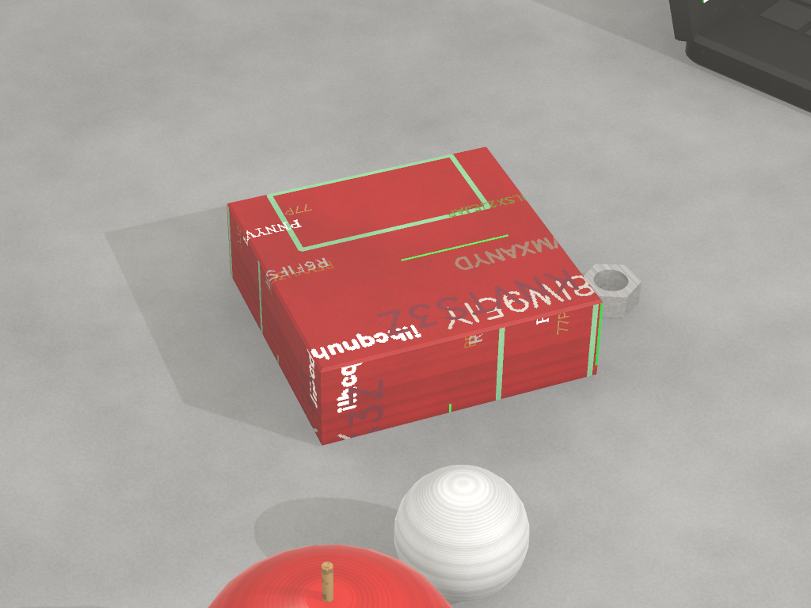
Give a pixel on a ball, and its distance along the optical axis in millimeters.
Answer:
(462, 531), 508 millimeters

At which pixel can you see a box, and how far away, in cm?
[411, 293], 58.5 cm

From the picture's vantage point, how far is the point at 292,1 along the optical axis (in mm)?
767

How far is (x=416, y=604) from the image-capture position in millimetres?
451

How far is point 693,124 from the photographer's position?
0.706 metres

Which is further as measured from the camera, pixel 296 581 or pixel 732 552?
pixel 732 552

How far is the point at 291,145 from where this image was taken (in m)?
0.693

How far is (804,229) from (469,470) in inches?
7.52

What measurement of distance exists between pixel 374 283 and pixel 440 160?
2.57 inches

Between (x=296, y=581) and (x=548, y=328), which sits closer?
(x=296, y=581)

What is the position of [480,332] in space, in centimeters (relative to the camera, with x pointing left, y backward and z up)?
(-2.1, -57.3, -0.8)

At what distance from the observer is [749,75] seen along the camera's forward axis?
28.34 inches

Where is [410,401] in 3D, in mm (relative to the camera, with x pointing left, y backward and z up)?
(-1, -578, -28)

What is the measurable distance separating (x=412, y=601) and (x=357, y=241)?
0.573 ft

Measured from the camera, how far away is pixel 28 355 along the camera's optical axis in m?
0.606

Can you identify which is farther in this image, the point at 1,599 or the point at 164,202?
the point at 164,202

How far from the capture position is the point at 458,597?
518mm

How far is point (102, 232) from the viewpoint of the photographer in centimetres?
65.4

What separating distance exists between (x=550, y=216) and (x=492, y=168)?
0.038 m
